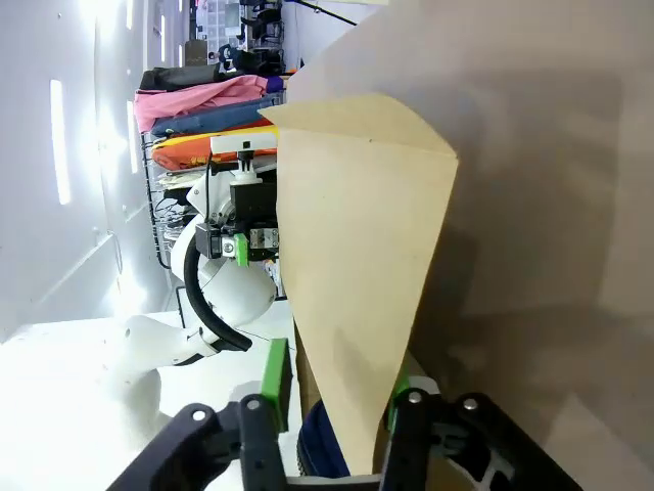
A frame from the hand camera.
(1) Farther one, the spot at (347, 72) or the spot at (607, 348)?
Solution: The spot at (347, 72)
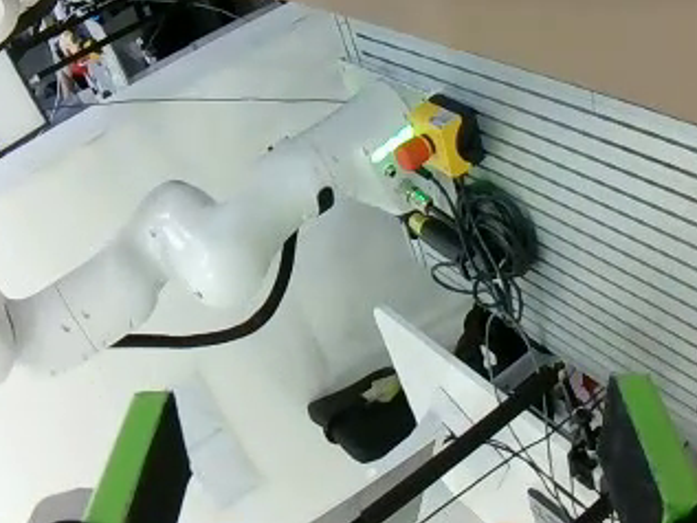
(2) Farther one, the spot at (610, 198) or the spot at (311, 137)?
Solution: The spot at (311, 137)
